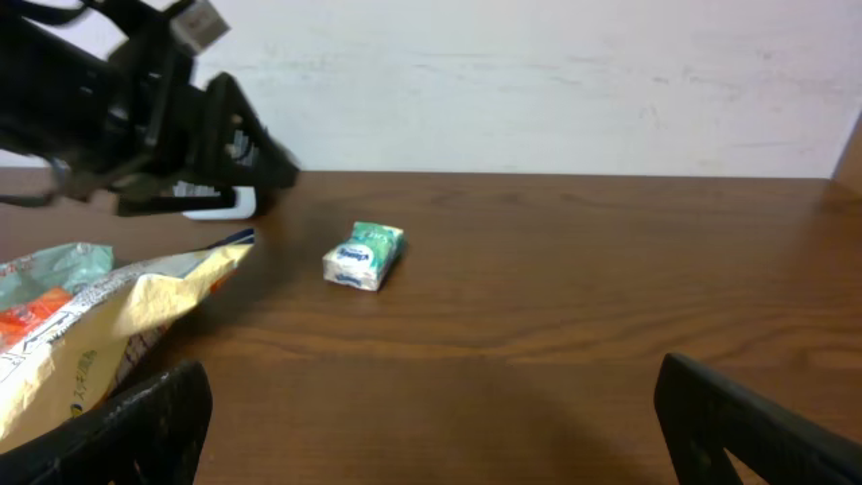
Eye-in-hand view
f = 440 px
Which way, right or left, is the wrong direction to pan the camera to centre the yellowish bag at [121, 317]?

right

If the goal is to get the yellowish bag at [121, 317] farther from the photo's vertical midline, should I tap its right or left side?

right

